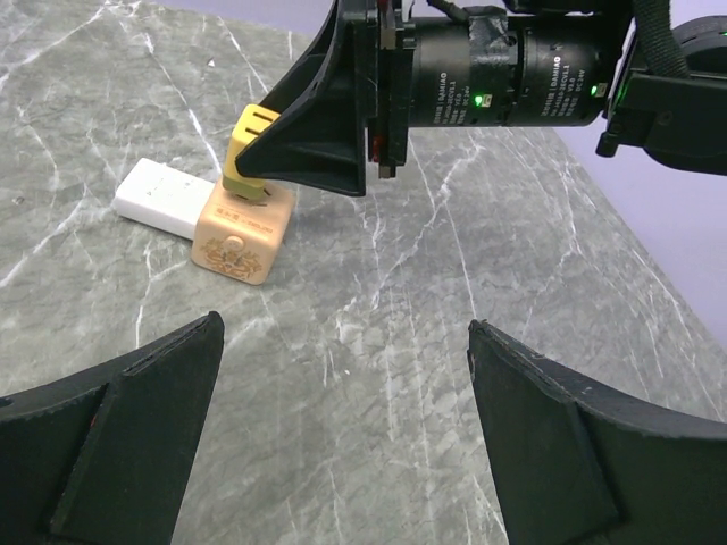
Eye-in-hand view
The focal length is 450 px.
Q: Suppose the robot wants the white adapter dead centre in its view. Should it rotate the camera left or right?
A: left
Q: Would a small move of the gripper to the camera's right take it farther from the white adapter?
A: yes
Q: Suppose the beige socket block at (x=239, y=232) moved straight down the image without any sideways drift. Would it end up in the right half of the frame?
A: no
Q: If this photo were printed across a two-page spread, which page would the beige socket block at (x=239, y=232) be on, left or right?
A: left
